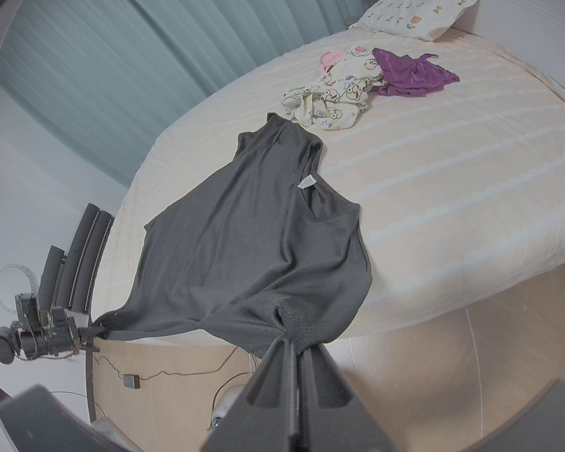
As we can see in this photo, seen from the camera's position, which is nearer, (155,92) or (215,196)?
(215,196)

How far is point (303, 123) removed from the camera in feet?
1.37

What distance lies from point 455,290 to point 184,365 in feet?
3.68

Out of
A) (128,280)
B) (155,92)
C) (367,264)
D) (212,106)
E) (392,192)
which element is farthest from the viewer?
(155,92)

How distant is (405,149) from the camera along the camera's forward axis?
0.28m

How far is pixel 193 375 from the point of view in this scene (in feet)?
2.29

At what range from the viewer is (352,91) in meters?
0.33

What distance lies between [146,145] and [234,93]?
58.66 inches

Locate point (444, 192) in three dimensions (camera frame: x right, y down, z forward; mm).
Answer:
(233, -52, 215)

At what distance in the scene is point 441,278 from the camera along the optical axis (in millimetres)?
179

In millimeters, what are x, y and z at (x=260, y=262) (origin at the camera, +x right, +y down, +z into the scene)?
(-35, 58, 293)

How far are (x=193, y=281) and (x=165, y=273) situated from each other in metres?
0.12

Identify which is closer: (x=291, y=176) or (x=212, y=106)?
(x=291, y=176)

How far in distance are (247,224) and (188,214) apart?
0.21m

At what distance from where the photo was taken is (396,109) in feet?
1.09

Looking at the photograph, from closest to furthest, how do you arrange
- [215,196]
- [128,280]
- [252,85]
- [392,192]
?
[392,192] < [215,196] < [128,280] < [252,85]

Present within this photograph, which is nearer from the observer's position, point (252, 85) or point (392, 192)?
point (392, 192)

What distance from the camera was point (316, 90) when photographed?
37.5 centimetres

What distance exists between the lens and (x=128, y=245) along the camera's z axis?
60.9cm

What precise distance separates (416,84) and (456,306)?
464 mm

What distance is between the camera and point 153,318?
349 millimetres

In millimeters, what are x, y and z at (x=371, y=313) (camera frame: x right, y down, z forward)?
(116, 112, 212)

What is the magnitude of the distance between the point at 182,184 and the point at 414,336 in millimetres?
897
